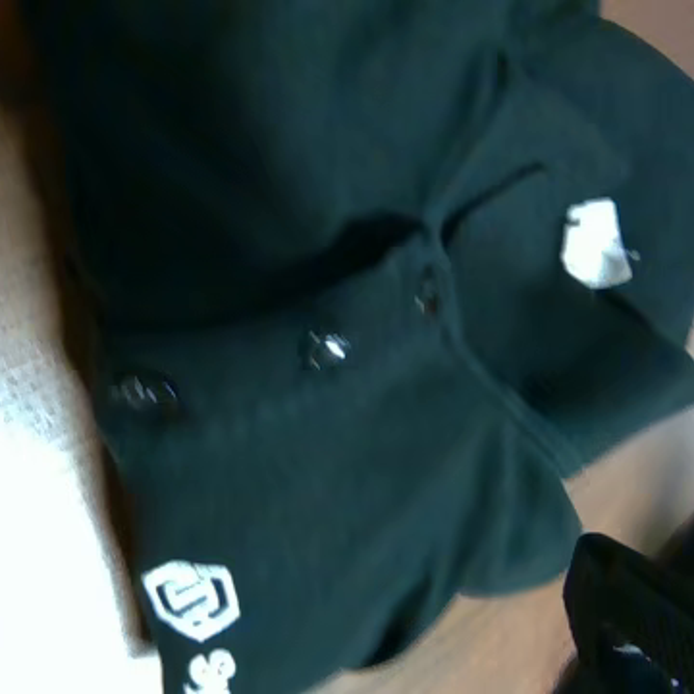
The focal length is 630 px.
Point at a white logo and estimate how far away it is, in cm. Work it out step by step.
Pixel: (193, 596)
Endpoints: (156, 612), (232, 584)
Apparent span = √((232 - 156)² + (612 - 584)²) = 81 px
Physical span ≈ 2.0 cm
Depth = focal length · physical span / apparent span = 630 · 2.0 / 81 = 15.6 cm
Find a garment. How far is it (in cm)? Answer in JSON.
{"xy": [369, 374], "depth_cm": 14.5}
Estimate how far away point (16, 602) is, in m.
0.155
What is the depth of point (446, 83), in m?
0.153
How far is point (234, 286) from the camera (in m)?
0.123
